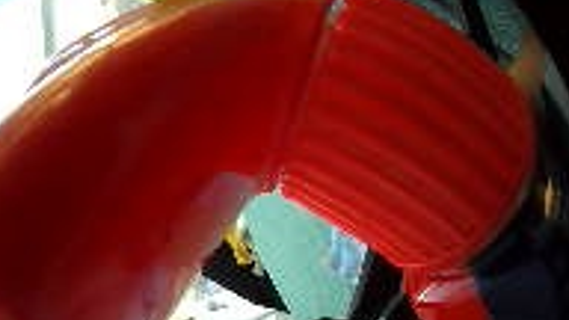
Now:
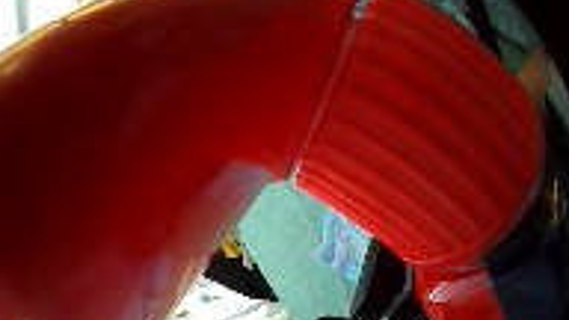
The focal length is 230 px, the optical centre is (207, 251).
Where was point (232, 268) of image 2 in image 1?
[243, 277]
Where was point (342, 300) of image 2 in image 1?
[344, 305]
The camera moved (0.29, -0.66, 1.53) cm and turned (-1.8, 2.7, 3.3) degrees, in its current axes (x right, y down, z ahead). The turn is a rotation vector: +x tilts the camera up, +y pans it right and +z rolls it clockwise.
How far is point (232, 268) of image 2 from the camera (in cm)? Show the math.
Same point in image 1: (243, 277)
Lens distortion: small
With the camera's turn undone = (243, 277) rotated by (1.8, -2.7, -3.3) degrees = (233, 268)
Parallax in x = 233 - 232 = 1 px, too small to triangulate
Depth by eye: about 75.4 cm
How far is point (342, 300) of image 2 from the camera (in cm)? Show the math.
Same point in image 1: (344, 305)
Lens distortion: too large to triangulate
Depth by eye: about 27.3 cm
